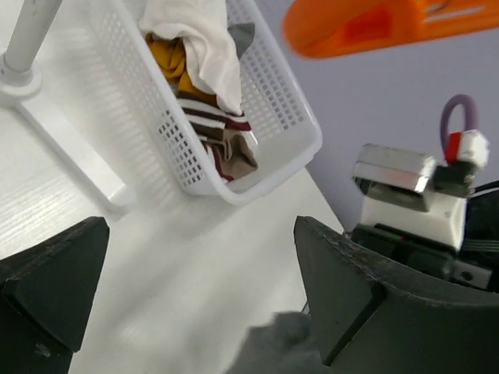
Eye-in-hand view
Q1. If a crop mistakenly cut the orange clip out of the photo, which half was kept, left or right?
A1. Left

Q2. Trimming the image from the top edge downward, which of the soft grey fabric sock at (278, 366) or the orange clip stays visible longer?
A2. The soft grey fabric sock

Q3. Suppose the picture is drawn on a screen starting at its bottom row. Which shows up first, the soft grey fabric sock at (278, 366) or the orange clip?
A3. The soft grey fabric sock

